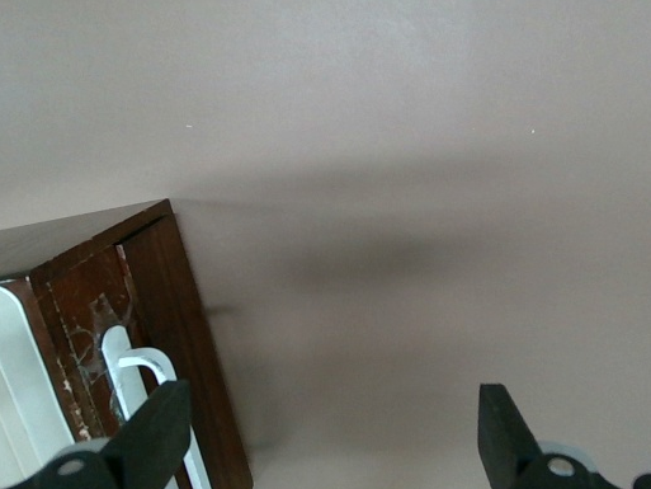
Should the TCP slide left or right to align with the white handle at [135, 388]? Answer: Should be left.
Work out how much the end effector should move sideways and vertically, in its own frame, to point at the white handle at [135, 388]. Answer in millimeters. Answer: Go 159 mm to the left and 112 mm down.
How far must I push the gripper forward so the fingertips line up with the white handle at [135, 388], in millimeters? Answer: Close to 184 mm.
